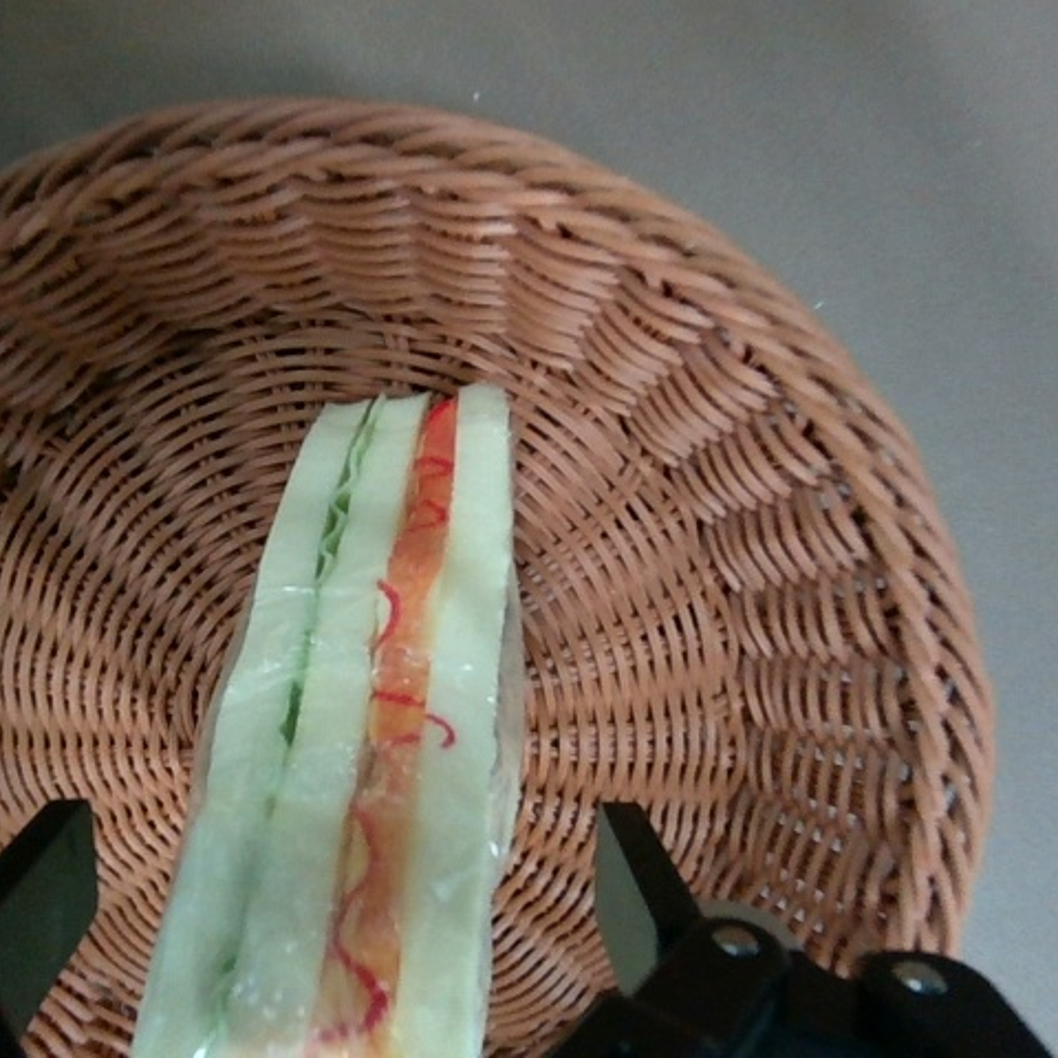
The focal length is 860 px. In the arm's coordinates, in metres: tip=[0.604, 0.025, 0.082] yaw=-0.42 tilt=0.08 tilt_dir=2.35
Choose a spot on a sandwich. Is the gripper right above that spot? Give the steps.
Sandwich: at (366, 748)
Spot straight below the gripper: (352, 814)
Gap right in the image ≈ 0.005 m
Gap up in the image ≈ 0.020 m
Image right, in the arm's axes = (cos(yaw), sin(yaw)) = (cos(-0.42), sin(-0.42)) = (0.913, -0.408)
Image up, in the arm's axes = (-sin(yaw), cos(yaw)) = (0.408, 0.913)
Move = gap right × image right + gap up × image up = 0.005 × (0.913, -0.408) + 0.020 × (0.408, 0.913) = (0.013, 0.016) m
Goal = tip + move = (0.604, 0.025) + (0.013, 0.016) = (0.617, 0.041) m
Length of the move = √(0.013² + 0.016²) = 0.021 m
Lined up (within 0.02 m)? 0.021 ≥ 0.02, so no
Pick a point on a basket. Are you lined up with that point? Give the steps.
Basket: at (743, 552)
Spot straight below the gripper: (352, 814)
Gap right in the image ≈ 0.088 m
Gap up in the image ≈ 0.043 m
Image right, in the arm's axes = (cos(yaw), sin(yaw)) = (cos(-0.42), sin(-0.42)) = (0.913, -0.408)
Image up, in the arm's axes = (-sin(yaw), cos(yaw)) = (0.408, 0.913)
Move = gap right × image right + gap up × image up = 0.088 × (0.913, -0.408) + 0.043 × (0.408, 0.913) = (0.098, 0.003) m
Goal = tip + move = (0.604, 0.025) + (0.098, 0.003) = (0.702, 0.028) m
Length of the move = √(0.098² + 0.003²) = 0.098 m
Lined up (within 0.02 m)? 0.098 ≥ 0.02, so no
